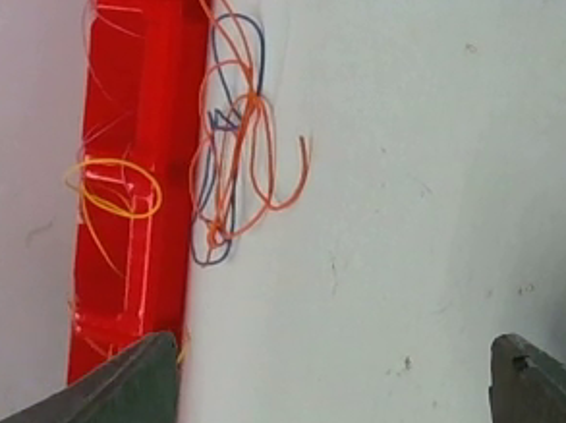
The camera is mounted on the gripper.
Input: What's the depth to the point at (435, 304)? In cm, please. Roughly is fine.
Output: 19 cm
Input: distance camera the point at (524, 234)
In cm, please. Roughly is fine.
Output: 16 cm
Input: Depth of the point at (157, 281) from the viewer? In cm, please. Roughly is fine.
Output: 56 cm
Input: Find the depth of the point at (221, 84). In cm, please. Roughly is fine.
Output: 50 cm
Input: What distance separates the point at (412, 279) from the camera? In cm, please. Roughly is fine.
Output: 21 cm
